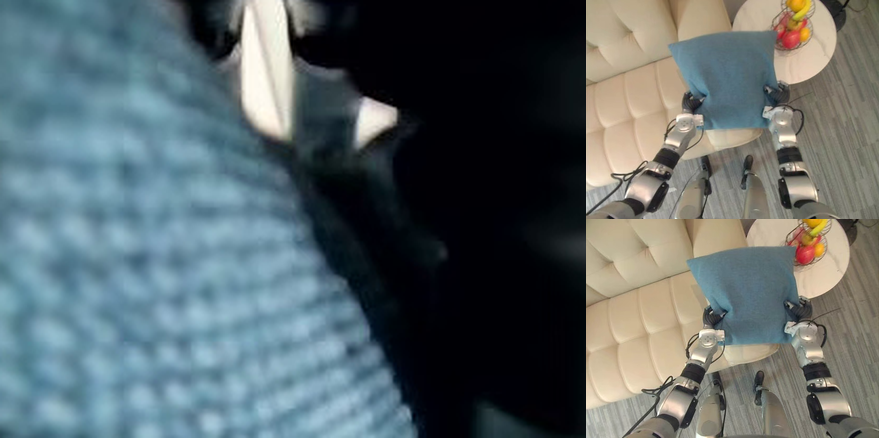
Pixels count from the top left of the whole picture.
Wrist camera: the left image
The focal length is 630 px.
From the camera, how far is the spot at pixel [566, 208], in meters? 0.067 meters
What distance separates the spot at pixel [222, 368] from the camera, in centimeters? 5.1 centimeters
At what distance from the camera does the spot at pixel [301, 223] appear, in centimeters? 6.2 centimeters
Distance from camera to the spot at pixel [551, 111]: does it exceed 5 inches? no
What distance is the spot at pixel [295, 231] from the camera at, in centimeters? 6.0 centimeters
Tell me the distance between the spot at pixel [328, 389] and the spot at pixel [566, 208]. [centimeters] 3.1 centimeters
